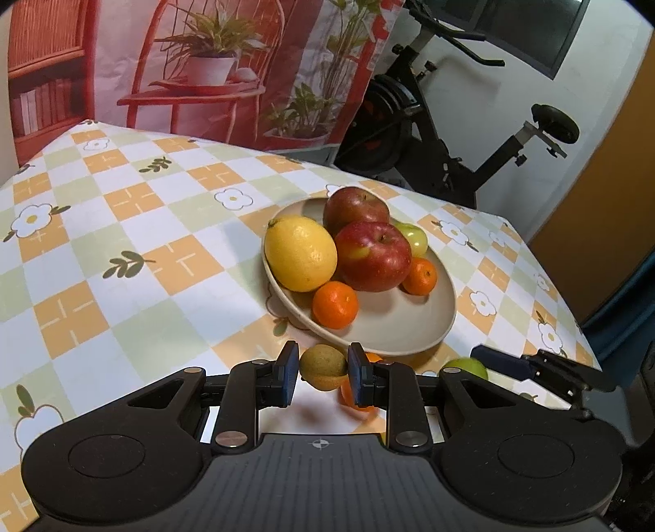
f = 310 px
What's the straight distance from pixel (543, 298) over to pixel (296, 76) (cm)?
About 93.6cm.
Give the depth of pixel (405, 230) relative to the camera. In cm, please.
30.7cm.
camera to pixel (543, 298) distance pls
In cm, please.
Pixel (543, 298) sits about 40.6cm away.
